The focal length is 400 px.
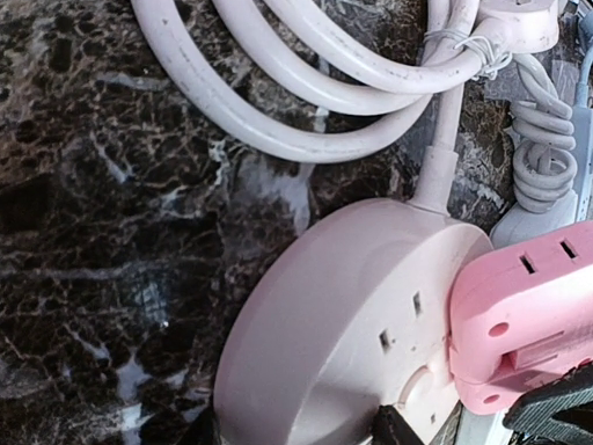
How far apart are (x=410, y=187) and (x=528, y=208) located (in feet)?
0.324

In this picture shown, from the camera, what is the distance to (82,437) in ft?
0.240

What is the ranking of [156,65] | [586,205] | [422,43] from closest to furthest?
1. [156,65]
2. [422,43]
3. [586,205]

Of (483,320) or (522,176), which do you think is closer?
(483,320)

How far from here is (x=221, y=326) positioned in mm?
92

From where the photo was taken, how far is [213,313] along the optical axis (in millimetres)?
89

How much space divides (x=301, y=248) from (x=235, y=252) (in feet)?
0.054

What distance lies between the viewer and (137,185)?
0.070m

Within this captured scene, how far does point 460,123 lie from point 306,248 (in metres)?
0.087

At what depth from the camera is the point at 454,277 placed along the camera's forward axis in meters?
0.105

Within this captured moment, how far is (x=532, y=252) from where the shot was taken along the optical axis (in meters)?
0.102

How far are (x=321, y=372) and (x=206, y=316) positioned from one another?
0.030 metres

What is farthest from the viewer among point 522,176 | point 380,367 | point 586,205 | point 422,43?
point 586,205

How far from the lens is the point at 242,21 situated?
0.068 metres

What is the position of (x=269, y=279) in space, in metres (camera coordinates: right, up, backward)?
(-0.006, -0.014, -0.093)

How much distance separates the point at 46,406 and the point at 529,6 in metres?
0.181

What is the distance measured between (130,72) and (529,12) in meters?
0.123

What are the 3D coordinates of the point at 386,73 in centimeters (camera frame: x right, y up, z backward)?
(2.0, 3.3, -8.3)

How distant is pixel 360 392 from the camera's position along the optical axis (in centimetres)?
8.5

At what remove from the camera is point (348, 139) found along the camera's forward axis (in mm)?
94

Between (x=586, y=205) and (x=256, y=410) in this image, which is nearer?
(x=256, y=410)

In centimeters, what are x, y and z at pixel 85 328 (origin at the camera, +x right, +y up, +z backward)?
(-4.2, -2.1, -6.9)

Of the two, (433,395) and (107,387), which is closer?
(107,387)
